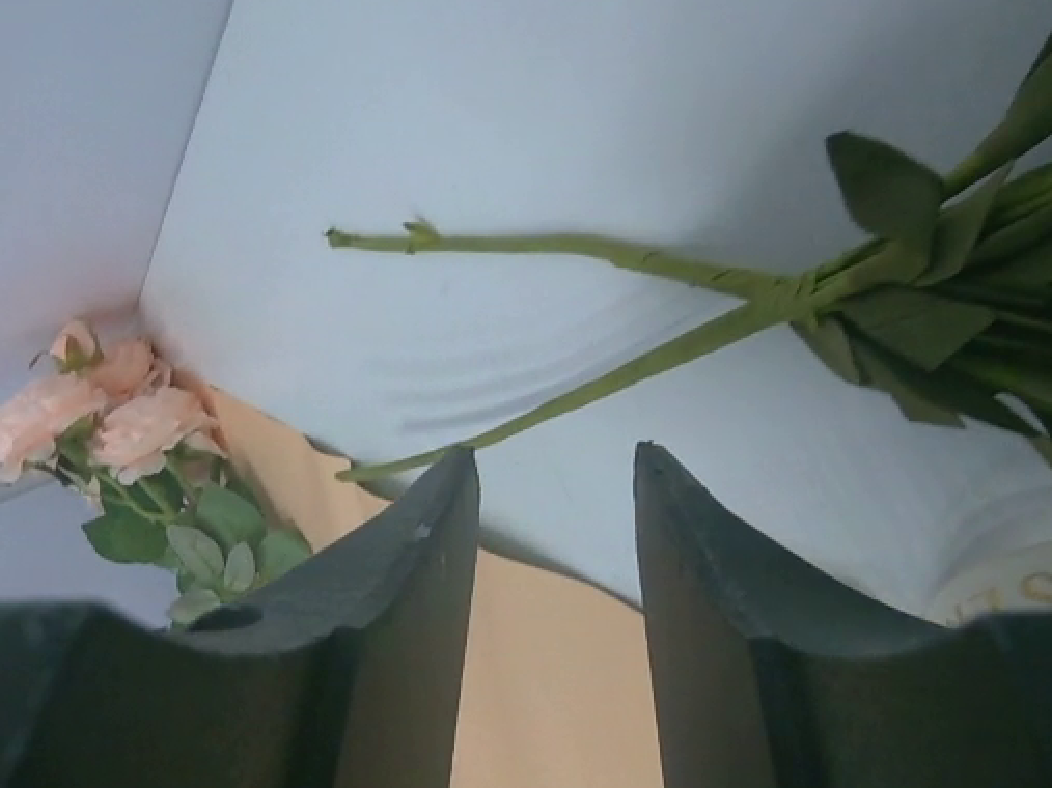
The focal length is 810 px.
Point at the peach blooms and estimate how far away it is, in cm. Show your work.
Location: (42, 419)
Endpoints: (18, 395), (55, 442)
Size in the image = sqrt((55 - 18)**2 + (442 - 395)**2) = 60 px
True size ~ 3.4 cm
Depth = focal length * true size / size in the image = 810 * 3.4 / 60 = 45.9 cm
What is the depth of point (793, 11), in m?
0.152
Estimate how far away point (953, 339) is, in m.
0.127
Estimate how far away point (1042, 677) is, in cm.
3.3
